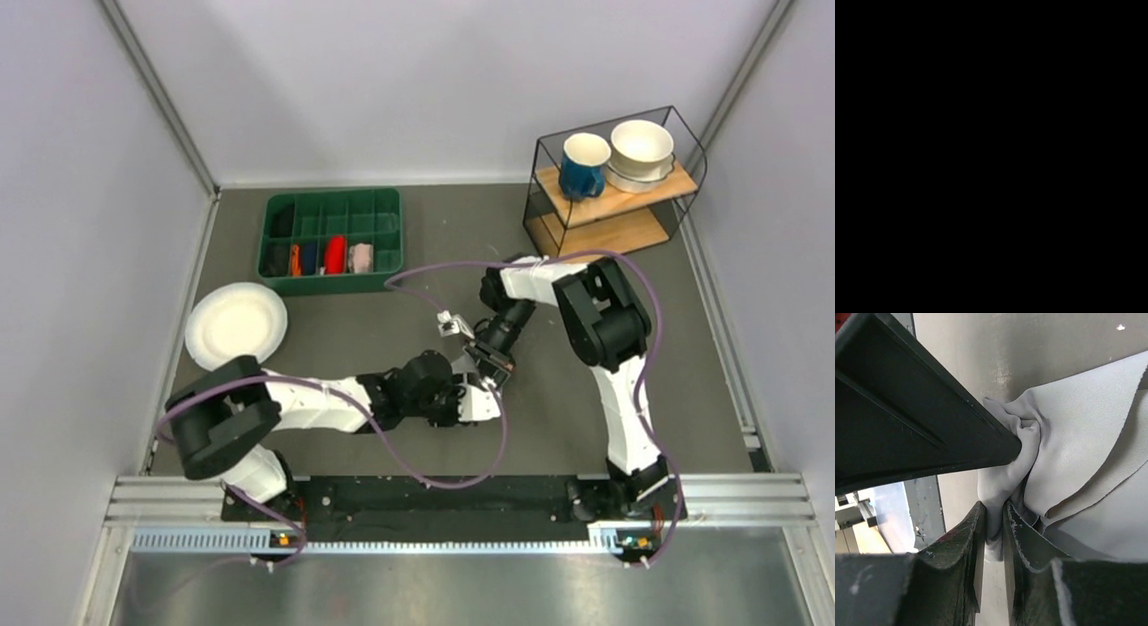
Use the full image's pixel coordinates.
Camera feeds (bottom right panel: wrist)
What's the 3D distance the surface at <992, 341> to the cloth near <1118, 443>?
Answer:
approx. 3.6 in
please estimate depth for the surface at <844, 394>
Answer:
approx. 3.4 in
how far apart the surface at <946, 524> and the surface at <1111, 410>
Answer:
approx. 8.8 in
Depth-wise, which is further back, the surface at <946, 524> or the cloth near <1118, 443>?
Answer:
the surface at <946, 524>
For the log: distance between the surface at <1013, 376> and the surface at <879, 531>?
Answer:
approx. 28.6 in
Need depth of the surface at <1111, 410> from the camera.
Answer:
approx. 3.5 in
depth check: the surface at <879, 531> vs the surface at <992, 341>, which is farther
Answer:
the surface at <879, 531>
